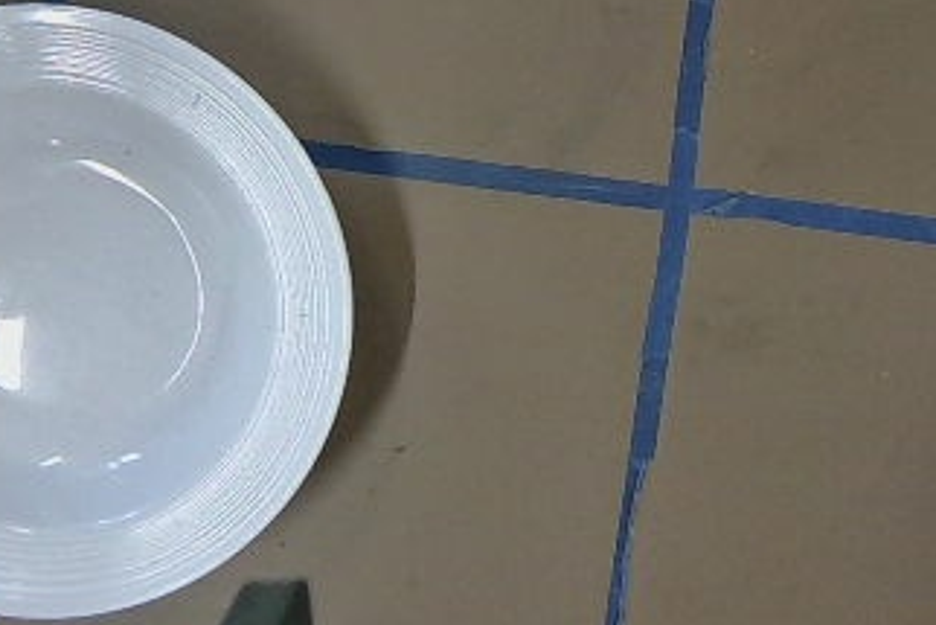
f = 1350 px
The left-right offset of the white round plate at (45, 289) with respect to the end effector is 228 mm left.
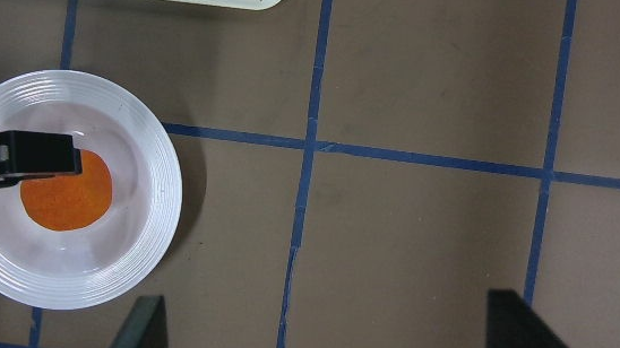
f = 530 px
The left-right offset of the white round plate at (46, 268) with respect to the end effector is 236 mm left.
